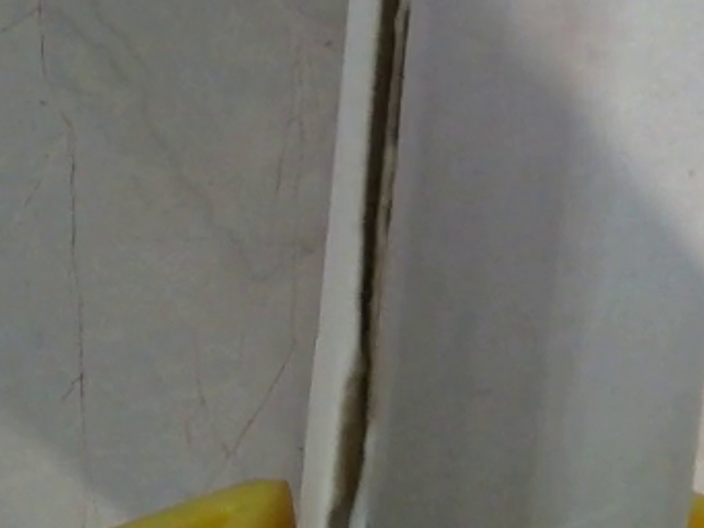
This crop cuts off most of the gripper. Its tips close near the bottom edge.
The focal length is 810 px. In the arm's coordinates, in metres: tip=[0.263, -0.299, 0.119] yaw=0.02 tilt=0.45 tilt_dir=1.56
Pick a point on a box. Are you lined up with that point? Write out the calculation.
Box: at (558, 238)
Spot straight below the gripper: (449, 525)
Offset right in the image ≈ 0.009 m
Offset up in the image ≈ 0.034 m
Image right, in the arm's axes = (cos(yaw), sin(yaw)) = (cos(0.02), sin(0.02)) = (1.000, 0.020)
Image up, in the arm's axes = (-sin(yaw), cos(yaw)) = (-0.020, 1.000)
Move = offset right * image right + offset up * image up = 0.009 * (1.000, 0.020) + 0.034 * (-0.020, 1.000) = (0.008, 0.034) m
Target = tip + move = (0.263, -0.299) + (0.008, 0.034) = (0.271, -0.265) m
Distance to move = sqrt(0.008^2 + 0.034^2) = 0.035 m
Lined up (within 0.02 m)? 0.035 >= 0.02, so no
